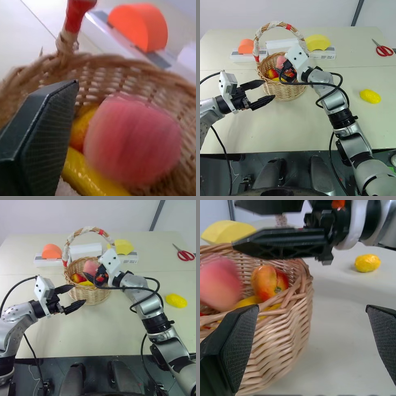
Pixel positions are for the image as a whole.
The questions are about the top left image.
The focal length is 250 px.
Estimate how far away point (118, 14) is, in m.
0.397
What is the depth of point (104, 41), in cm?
40.8
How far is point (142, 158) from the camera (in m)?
0.176
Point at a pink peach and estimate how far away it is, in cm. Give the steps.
Location: (133, 140)
Endpoints: (97, 107), (163, 175)
Apparent size = sqrt((163 - 97)^2 + (175 - 107)^2) = 95 px
True size ≈ 7.1 cm
Depth = focal length * true size / apparent size = 250 * 7.1 / 95 = 18.7 cm
